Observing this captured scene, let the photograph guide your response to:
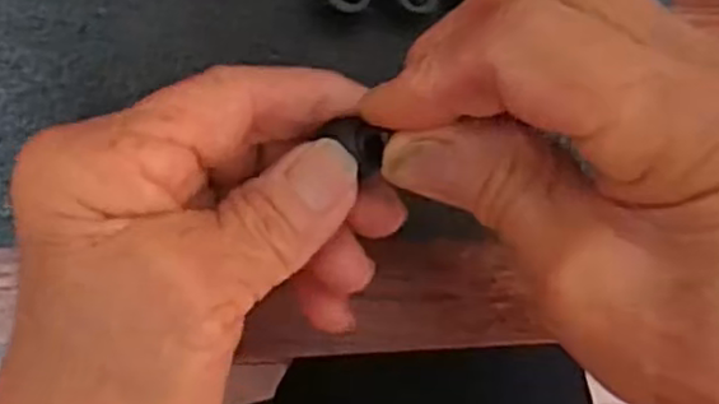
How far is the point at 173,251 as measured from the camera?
168 mm

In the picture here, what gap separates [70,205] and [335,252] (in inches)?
2.73

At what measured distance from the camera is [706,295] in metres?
0.158

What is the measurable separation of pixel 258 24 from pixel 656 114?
0.143 m

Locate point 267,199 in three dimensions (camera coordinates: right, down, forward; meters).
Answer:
(-0.022, -0.001, 0.194)

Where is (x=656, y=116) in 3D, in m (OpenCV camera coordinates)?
(0.052, -0.015, 0.150)

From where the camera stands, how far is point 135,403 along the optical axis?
0.167 metres

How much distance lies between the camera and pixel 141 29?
246 mm

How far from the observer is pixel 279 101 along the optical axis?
0.631 ft

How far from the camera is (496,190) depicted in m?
0.186

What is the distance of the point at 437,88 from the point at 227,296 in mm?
61

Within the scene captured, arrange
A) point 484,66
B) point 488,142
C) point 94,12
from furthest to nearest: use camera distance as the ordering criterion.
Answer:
point 94,12
point 488,142
point 484,66

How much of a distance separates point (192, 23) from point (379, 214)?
0.089m

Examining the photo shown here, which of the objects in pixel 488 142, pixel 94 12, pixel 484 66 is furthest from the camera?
pixel 94 12

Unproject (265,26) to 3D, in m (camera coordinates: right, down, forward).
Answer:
(-0.030, -0.055, 0.259)

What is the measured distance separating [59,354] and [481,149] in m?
0.100

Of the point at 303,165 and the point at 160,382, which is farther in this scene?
the point at 303,165

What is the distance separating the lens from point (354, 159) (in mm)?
197

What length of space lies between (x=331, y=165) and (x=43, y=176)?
6.5cm

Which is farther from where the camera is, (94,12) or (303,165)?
(94,12)

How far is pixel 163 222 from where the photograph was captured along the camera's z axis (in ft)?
0.567

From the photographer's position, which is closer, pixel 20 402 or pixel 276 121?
pixel 20 402

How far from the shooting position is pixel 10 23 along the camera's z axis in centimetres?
23.7
